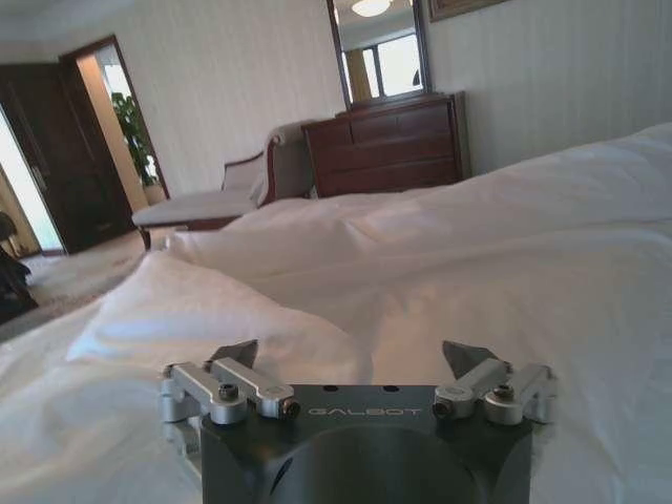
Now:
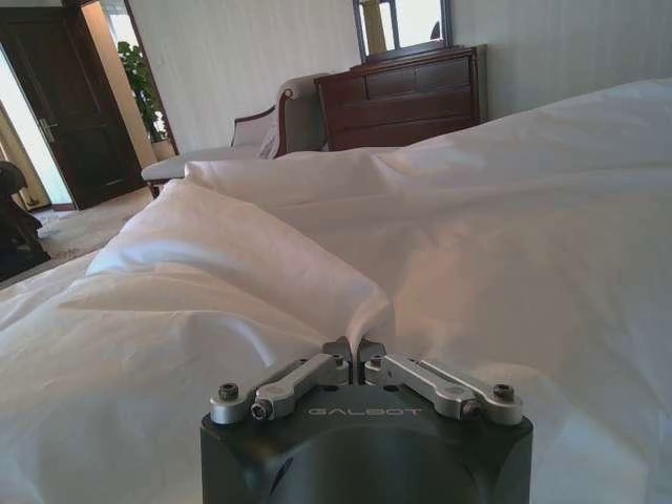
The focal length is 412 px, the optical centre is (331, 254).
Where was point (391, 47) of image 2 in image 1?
[375, 94]
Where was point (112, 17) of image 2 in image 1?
[107, 69]
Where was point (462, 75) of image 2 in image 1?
[442, 120]
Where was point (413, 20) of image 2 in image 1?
[393, 69]
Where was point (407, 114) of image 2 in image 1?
[392, 157]
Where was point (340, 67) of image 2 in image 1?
[326, 113]
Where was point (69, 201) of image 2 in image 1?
[60, 246]
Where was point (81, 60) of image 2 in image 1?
[75, 110]
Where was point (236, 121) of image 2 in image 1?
[226, 165]
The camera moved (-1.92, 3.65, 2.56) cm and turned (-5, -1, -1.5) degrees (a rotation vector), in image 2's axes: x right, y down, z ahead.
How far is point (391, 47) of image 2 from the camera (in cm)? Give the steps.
Match in image 1: (375, 94)
Lens distortion: small
Corrected for the turn = (375, 94) rotated by (5, 1, 1.5) degrees = (389, 52)
Disparity in y = 52 - 47 = 5 px, too small to triangulate
Depth by eye ~ 308.6 cm
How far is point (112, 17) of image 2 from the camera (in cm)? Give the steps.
Match in image 1: (107, 69)
Lens distortion: small
Corrected for the turn = (107, 69) rotated by (5, 1, 1.5) degrees = (112, 20)
Disparity in y = 20 - 17 = 3 px, too small to triangulate
Depth by eye ~ 457.8 cm
